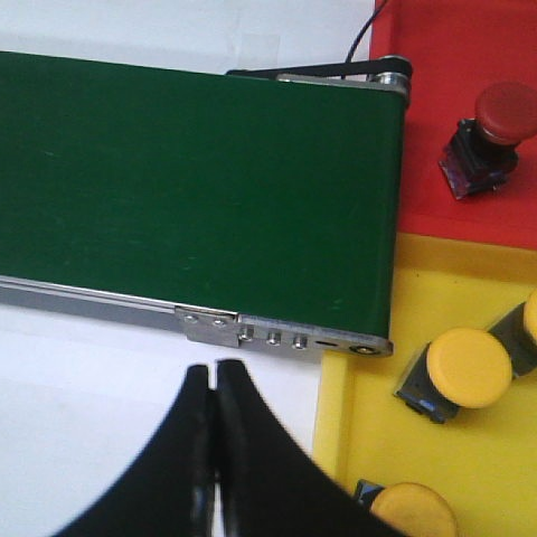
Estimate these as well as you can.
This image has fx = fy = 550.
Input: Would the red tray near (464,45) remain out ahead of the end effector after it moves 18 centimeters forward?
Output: Yes.
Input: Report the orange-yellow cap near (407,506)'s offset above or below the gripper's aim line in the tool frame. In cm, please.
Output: Down by 12 centimeters.
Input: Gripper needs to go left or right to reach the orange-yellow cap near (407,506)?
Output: Right.
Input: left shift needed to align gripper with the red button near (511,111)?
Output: No.
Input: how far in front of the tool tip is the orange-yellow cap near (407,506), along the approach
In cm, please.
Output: 9 centimeters.
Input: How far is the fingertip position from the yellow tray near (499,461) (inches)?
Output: 11 inches.
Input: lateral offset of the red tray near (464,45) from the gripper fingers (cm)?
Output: Right by 19 centimeters.
